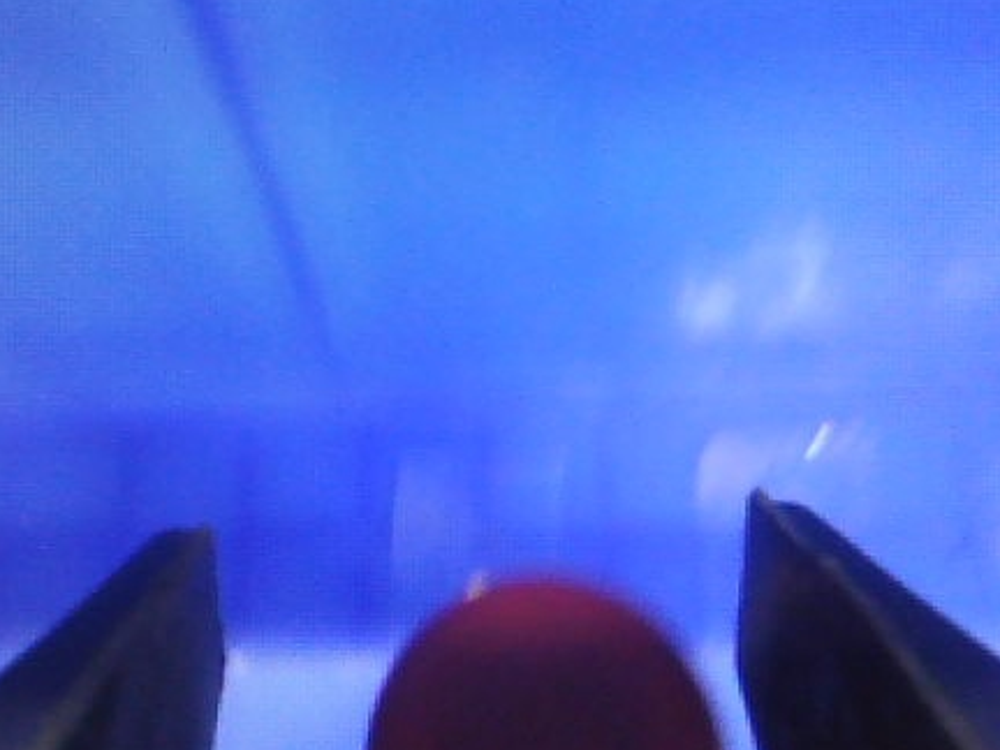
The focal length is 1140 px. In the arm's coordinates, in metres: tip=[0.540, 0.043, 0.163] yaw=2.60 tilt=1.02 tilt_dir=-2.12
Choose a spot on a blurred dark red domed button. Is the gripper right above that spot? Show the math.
Blurred dark red domed button: at (549, 728)
Where the gripper would land: (485, 651)
Gap right in the picture: about 0.007 m
Gap up in the picture: about -0.008 m
Picture right, in the arm's axes = (cos(yaw), sin(yaw)) = (cos(2.60), sin(2.60)) = (-0.857, 0.516)
Picture up, in the arm's axes = (-sin(yaw), cos(yaw)) = (-0.516, -0.857)
Move = gap right * picture right + gap up * picture up = 0.007 * (-0.857, 0.516) + (-0.008) * (-0.516, -0.857) = (-0.002, 0.010) m
Goal = tip + move = (0.540, 0.043) + (-0.002, 0.010) = (0.538, 0.053) m
Distance to move = sqrt((-0.002)^2 + 0.010^2) = 0.010 m
Lined up (within 0.02 m)? 0.010 < 0.02, so yes
